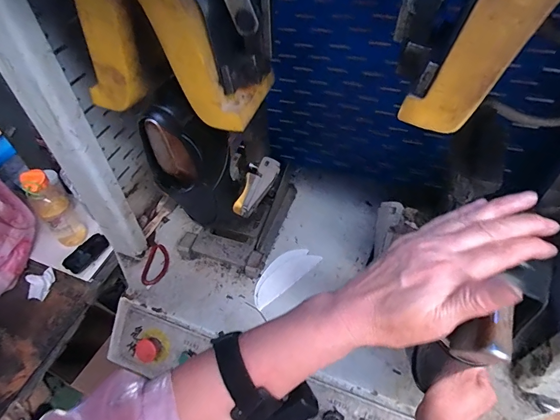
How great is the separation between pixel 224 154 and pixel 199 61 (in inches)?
6.04

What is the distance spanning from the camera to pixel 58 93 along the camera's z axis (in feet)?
1.41

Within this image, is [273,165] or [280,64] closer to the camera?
[273,165]

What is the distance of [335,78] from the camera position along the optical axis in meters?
0.70

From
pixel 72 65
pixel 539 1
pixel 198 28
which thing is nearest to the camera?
pixel 539 1

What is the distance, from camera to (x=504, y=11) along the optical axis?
25.1 centimetres

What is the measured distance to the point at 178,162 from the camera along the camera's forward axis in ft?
1.40

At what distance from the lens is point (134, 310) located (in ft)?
2.05

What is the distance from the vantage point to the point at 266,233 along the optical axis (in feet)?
2.37

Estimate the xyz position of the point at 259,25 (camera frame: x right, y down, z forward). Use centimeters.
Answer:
(-2.1, -18.0, 34.4)

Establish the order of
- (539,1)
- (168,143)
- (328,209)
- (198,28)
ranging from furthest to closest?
(328,209) > (168,143) > (198,28) > (539,1)

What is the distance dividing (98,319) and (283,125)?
0.79m

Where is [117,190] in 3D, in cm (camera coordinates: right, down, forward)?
(-26.8, -3.2, 56.6)

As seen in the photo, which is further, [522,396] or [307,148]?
[307,148]

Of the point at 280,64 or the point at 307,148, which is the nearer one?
the point at 280,64

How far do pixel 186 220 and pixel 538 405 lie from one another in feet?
2.15

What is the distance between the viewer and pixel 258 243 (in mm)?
687

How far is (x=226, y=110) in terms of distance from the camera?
375mm

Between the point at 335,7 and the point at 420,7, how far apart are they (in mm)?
376

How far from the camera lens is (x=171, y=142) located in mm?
404

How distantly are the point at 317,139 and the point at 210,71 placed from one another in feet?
1.61

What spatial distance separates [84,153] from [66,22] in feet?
0.61

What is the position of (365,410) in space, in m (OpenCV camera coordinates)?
(0.125, 0.296, 0.533)
